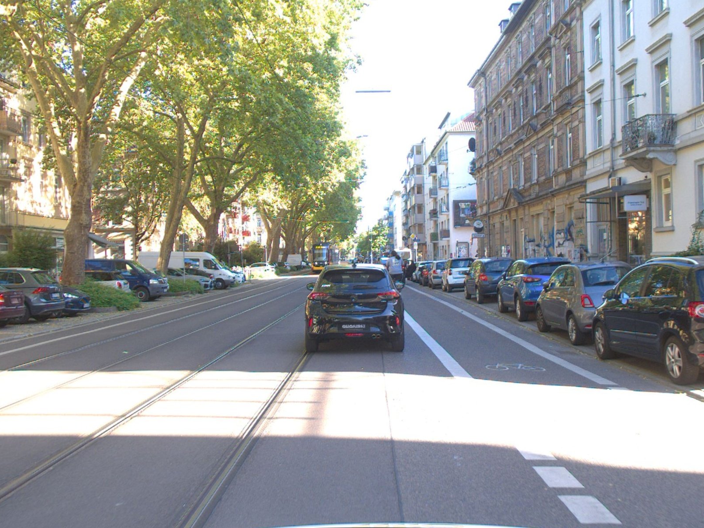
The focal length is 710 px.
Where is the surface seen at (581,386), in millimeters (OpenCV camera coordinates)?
(2875, 1472, 8859)

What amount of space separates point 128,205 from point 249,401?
62.6 m

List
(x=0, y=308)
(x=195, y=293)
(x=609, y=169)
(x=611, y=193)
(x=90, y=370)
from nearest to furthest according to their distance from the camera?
(x=90, y=370)
(x=0, y=308)
(x=611, y=193)
(x=609, y=169)
(x=195, y=293)

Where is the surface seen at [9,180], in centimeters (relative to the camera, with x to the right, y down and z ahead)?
(-2071, -482, 4349)

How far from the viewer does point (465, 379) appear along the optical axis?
943cm

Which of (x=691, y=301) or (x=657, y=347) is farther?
(x=657, y=347)

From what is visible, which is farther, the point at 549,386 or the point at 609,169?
the point at 609,169

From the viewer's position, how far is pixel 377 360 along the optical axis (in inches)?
431

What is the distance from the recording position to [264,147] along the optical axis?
4353 centimetres

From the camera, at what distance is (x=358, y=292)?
37.5 feet

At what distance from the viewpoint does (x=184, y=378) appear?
9.78 metres

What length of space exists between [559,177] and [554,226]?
11.9 ft

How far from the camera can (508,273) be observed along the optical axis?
20041 millimetres

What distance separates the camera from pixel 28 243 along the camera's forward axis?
129 ft

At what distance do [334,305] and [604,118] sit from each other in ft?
71.0

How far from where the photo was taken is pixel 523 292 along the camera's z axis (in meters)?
17.9

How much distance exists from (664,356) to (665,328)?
0.63 metres

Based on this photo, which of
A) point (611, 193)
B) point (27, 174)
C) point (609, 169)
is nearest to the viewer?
point (611, 193)

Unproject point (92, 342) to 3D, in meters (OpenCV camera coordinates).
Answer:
(-5.47, 1.58, 15.13)

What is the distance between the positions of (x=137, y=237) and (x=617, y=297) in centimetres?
6370

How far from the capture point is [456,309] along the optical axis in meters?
22.5

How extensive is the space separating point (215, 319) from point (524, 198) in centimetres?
2757

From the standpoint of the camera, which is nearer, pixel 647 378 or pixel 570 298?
pixel 647 378
